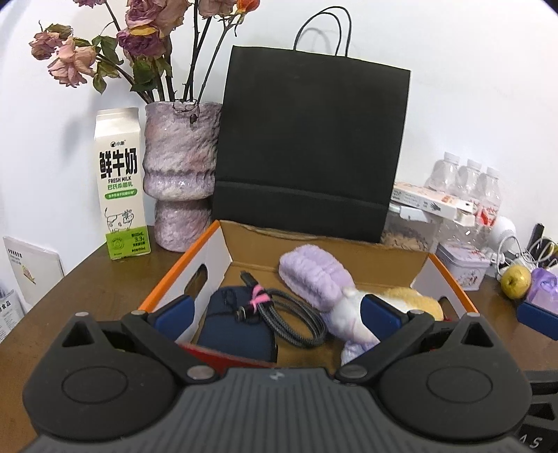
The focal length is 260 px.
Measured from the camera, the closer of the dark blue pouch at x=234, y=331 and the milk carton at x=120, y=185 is the dark blue pouch.
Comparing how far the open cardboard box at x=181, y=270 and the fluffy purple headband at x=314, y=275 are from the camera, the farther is the fluffy purple headband.
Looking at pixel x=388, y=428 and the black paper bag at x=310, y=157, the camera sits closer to pixel x=388, y=428.
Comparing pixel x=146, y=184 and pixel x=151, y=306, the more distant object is pixel x=146, y=184.
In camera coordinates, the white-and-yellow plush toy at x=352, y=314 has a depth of eight inches.
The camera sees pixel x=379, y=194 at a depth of fourteen inches.
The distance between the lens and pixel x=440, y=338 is three inches.
